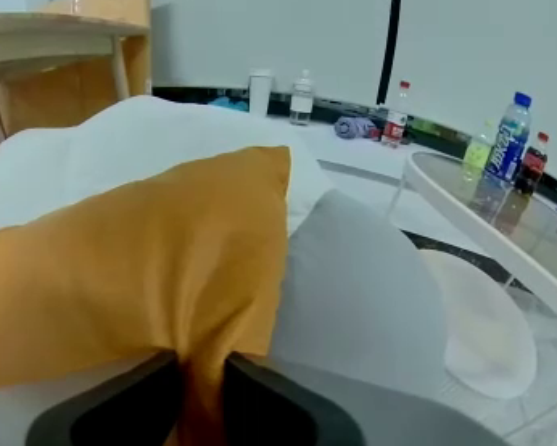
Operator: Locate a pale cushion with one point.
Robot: (364, 287)
